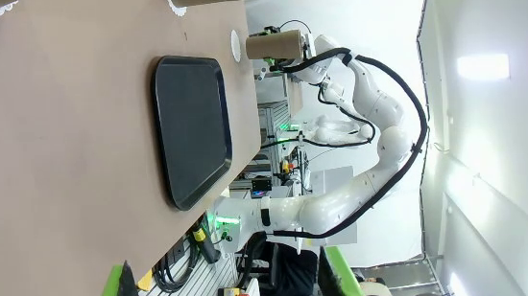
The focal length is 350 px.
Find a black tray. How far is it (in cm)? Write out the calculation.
Location: (190, 106)
Endpoints: (183, 57), (201, 196)
Size in pixels = √((201 - 183)² + (196 - 57)²) = 140 px
Actual size ≈ 26.1 cm
Depth = focal length · actual size / size in pixels = 350 · 26.1 / 140 = 65.2 cm
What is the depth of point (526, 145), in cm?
187.8
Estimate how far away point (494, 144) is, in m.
2.37
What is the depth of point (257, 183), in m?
2.69
